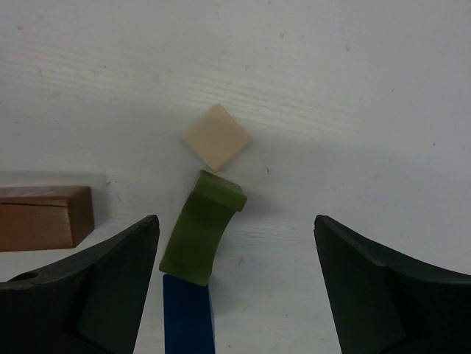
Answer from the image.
Q: With y measured downward from the top of the image, whose center has the lower y number, the olive green arch block at x=202, y=228 or the small pale tan block at x=217, y=137?
A: The small pale tan block.
Q: If the items were listed from top to bottom as they appear in the image, would the small pale tan block at x=217, y=137 come before the dark blue block at x=188, y=317?
A: Yes.
